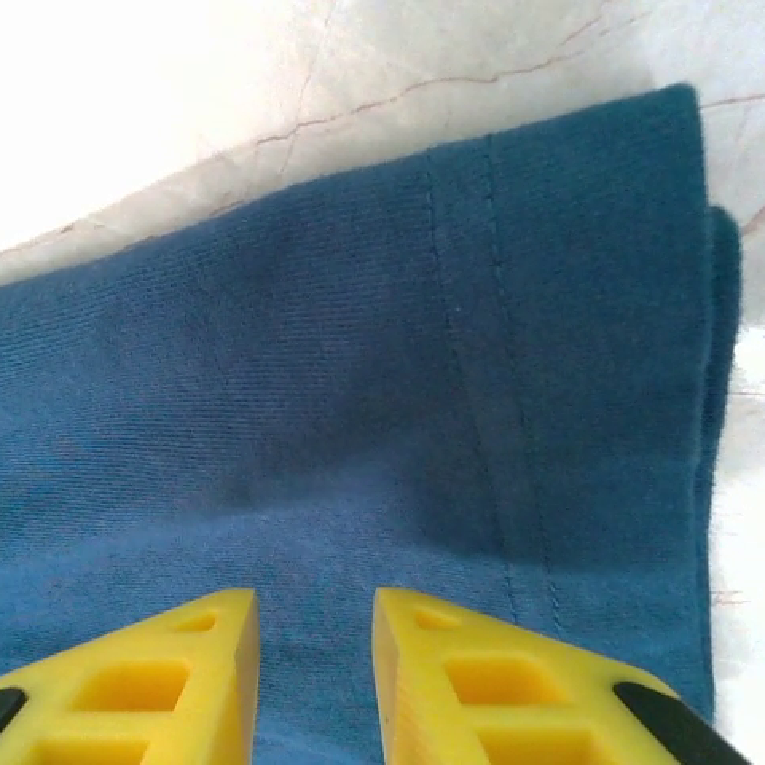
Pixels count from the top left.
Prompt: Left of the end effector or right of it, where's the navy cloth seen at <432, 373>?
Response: For the navy cloth seen at <432, 373>, it's right.

